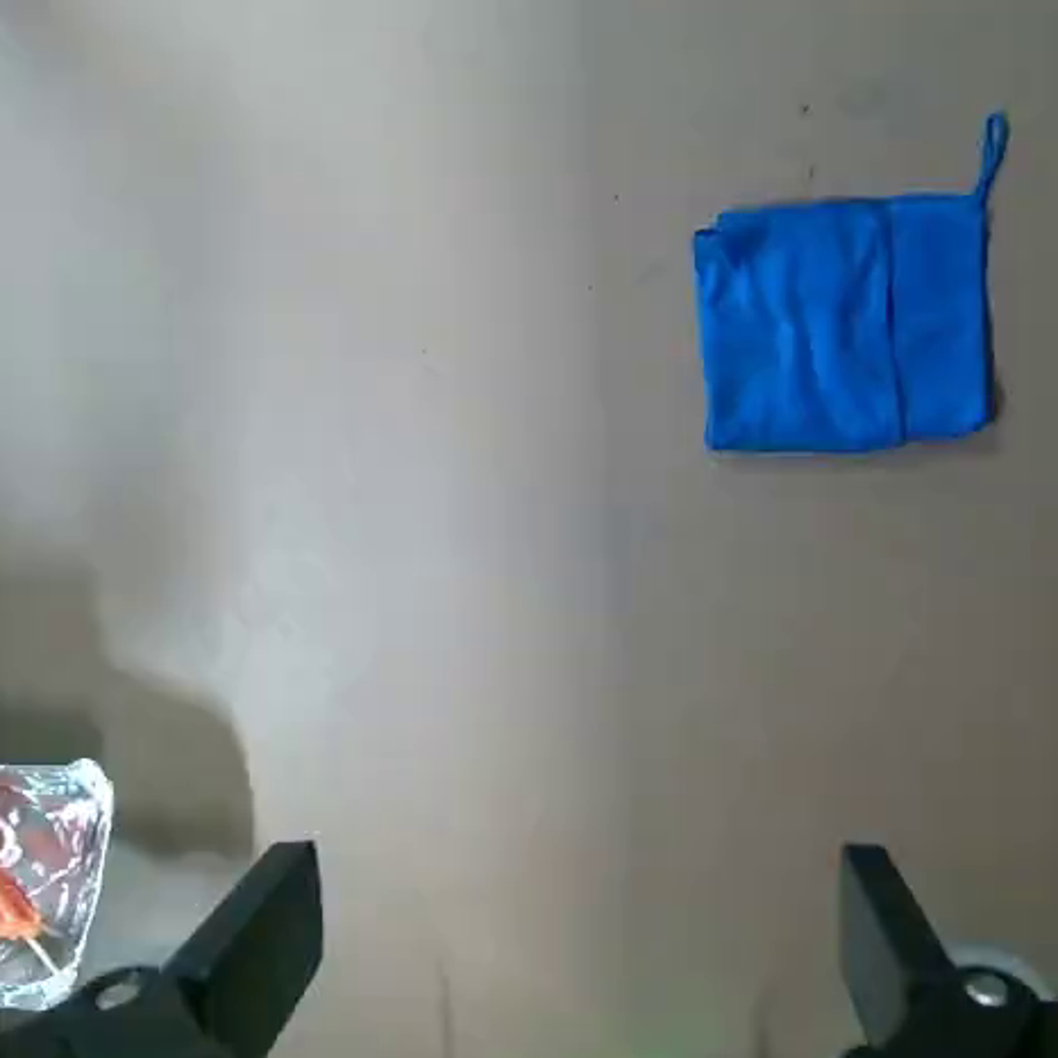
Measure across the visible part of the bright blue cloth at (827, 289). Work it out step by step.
Actual size ~ 17.0 cm
Opposite edges: (699, 299), (984, 278)
Size in pixels = sqrt((984 - 699)**2 + (299 - 278)**2) = 286 px
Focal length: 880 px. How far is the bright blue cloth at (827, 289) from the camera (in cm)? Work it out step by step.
Distance = focal length * actual size / size in pixels = 880 * 17.0 / 286 = 52.3 cm
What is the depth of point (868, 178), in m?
0.52
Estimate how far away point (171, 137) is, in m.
0.56
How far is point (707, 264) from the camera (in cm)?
53.3
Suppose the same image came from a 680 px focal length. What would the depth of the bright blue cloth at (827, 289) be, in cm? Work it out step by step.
Distance = focal length * actual size / size in pixels = 680 * 17.0 / 286 = 40.4 cm
